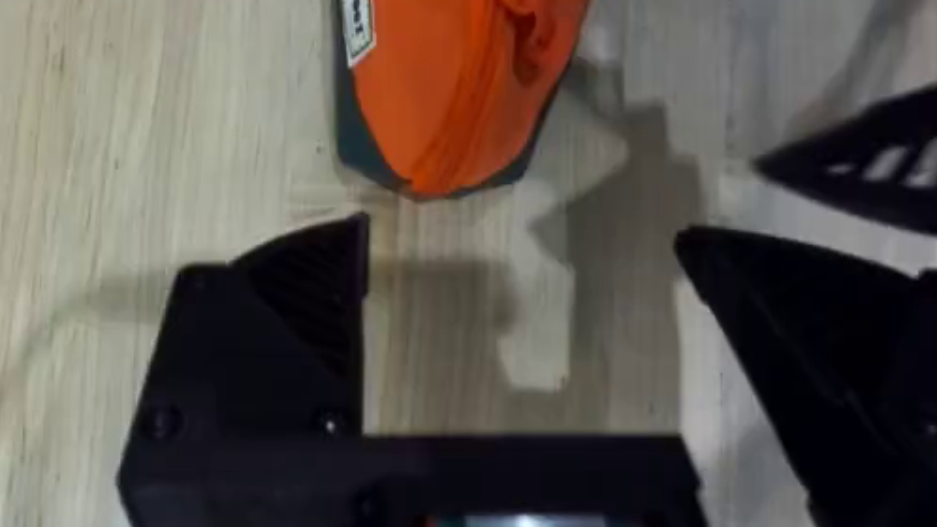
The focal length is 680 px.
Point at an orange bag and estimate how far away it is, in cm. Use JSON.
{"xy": [461, 14], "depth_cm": 20.8}
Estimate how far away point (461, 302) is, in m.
0.280
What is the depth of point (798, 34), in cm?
30.8
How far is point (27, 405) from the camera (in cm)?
26.5
